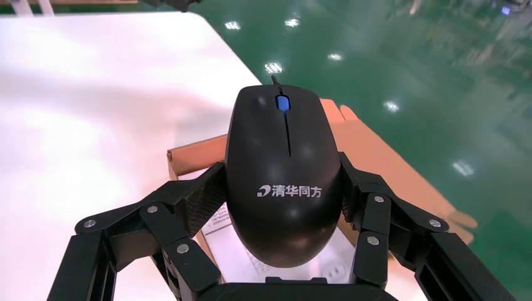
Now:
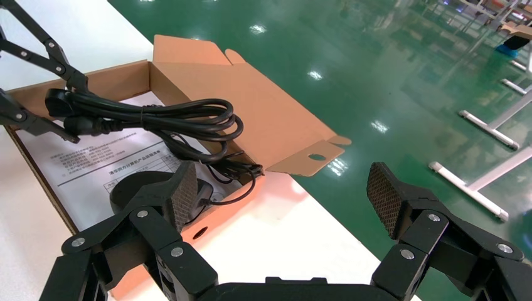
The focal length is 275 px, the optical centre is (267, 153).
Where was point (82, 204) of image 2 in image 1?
[225, 257]
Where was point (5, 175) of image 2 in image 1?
hidden
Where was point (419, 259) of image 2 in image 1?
on the gripper
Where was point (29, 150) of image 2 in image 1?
hidden
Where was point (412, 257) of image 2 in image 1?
on the gripper
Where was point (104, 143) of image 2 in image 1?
hidden
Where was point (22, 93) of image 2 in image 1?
[187, 150]
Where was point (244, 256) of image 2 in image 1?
out of view
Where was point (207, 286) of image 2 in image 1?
on the gripper
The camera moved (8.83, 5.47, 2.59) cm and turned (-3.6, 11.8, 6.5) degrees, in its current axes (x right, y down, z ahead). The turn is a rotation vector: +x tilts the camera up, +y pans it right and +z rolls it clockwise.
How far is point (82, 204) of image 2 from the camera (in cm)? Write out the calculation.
Match in image 1: (225, 257)
Lens distortion: small
With the camera's turn undone = (225, 257) rotated by (3.6, -11.8, -6.5) degrees = (178, 250)
Parallax in x = 178 - 82 = 96 px
Pixels from centre = 178 - 267 = -89 px
Depth = (focal length · move right - pixels from centre · move ahead) / parallax = (275 · 8.83 - (-89) · 2.59) / 96 = (2428.25 - (-230.51)) / 96 = 2658.76 / 96 = 27.7 cm
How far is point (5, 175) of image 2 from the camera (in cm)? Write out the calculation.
Match in image 1: hidden, so can't triangulate
Estimated depth ≈ 26.8 cm
